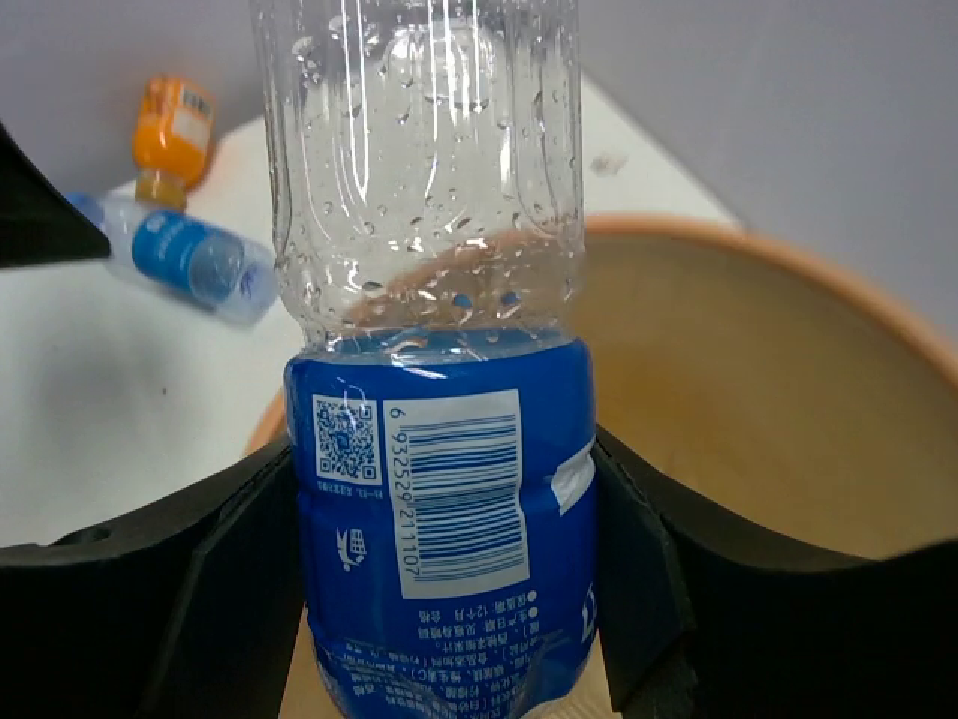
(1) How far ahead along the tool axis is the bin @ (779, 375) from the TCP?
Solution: 2.4 inches
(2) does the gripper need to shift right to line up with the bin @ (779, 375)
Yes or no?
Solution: yes
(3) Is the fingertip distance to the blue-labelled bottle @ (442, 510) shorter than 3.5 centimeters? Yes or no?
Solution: no
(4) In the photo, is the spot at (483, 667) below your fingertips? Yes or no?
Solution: yes
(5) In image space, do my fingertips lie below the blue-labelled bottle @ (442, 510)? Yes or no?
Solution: no
